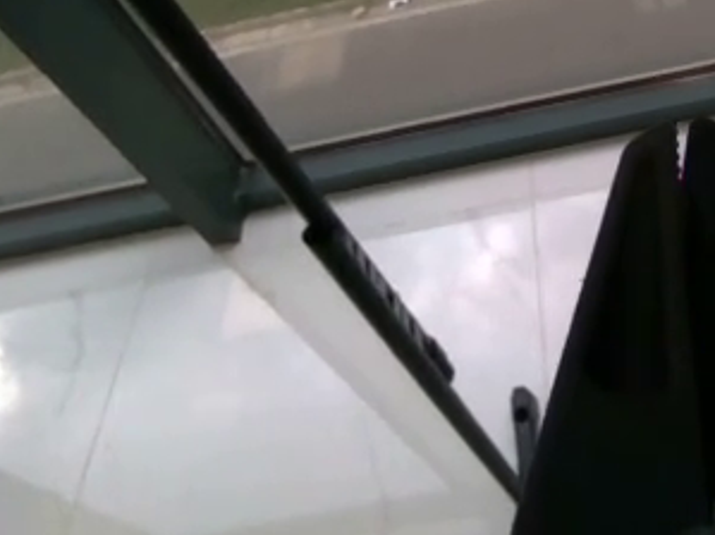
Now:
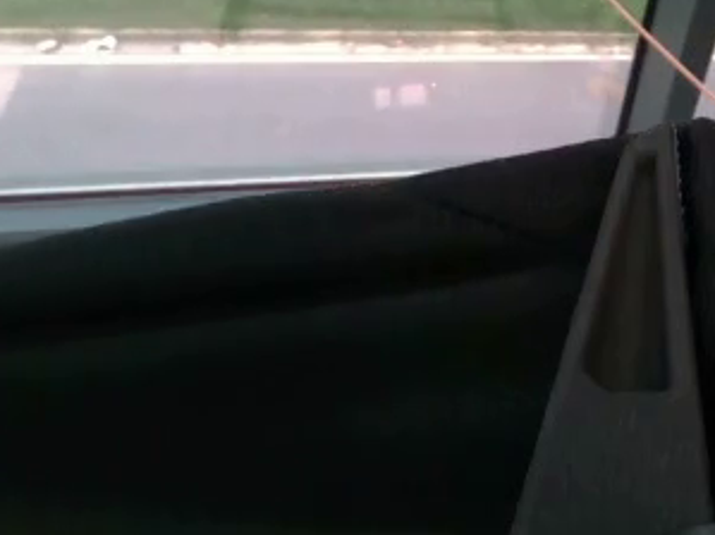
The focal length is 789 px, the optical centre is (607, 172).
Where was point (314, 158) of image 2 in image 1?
[591, 78]
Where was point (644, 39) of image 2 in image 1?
out of view
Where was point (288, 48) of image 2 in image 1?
out of view
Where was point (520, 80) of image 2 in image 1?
out of view
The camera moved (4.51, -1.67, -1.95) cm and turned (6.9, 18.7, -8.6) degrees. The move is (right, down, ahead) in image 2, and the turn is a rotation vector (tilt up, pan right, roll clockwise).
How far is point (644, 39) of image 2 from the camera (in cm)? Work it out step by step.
Match in image 1: out of view, so can't triangulate
Depth ~ 159.7 cm
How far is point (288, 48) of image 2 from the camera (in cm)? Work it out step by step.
Match in image 1: out of view, so can't triangulate
Depth ~ 141.7 cm
